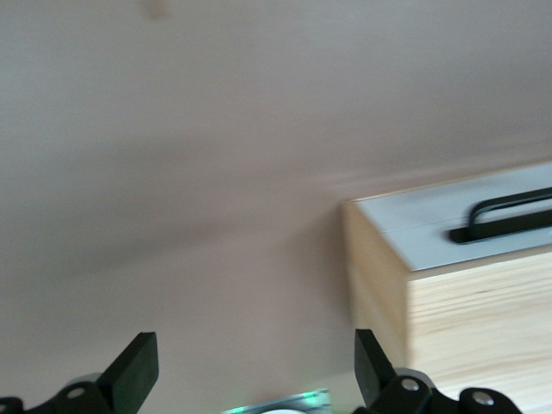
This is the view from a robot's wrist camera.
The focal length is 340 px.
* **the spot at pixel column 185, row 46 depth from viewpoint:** 37.7 centimetres.
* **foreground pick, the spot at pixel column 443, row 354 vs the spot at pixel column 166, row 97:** The spot at pixel column 443, row 354.
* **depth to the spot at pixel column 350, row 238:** 48.0 centimetres.
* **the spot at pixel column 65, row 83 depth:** 37.8 centimetres.
